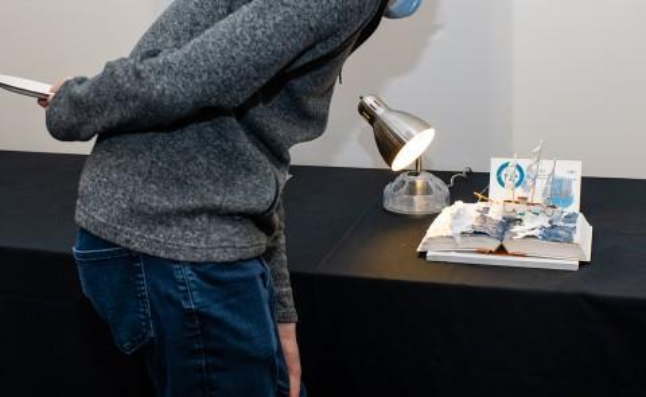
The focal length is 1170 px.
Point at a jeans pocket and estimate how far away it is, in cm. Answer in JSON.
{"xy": [117, 292], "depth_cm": 190.6}
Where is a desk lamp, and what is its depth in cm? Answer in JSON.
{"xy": [403, 154], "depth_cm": 266.8}
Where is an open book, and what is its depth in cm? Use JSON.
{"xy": [508, 237], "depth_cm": 240.9}
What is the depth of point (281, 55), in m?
1.76
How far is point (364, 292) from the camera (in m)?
2.39
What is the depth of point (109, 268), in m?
1.90
